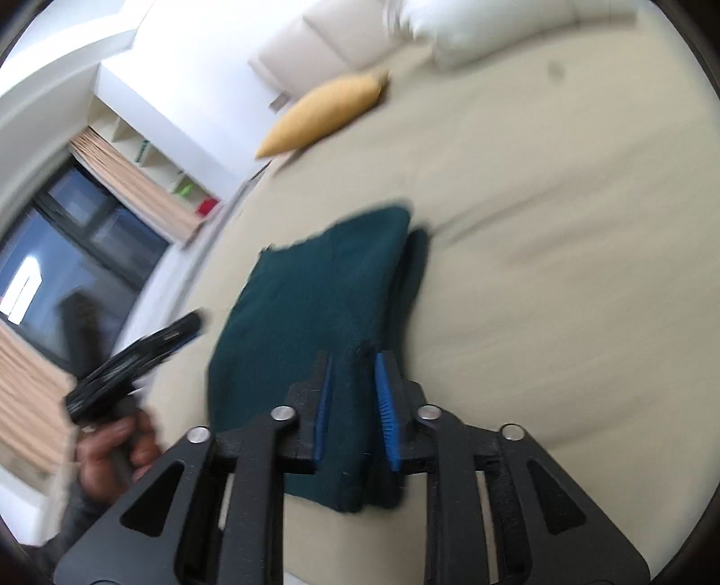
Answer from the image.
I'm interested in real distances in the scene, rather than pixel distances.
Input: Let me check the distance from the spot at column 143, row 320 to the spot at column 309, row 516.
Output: Just about 2.53 m.
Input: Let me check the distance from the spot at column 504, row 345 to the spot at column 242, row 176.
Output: Just about 2.36 m.
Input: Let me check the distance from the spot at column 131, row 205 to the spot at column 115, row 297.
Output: Just about 0.86 m.
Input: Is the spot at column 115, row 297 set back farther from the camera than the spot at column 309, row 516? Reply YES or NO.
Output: YES
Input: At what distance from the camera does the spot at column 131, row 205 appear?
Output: Estimated at 1.91 m.
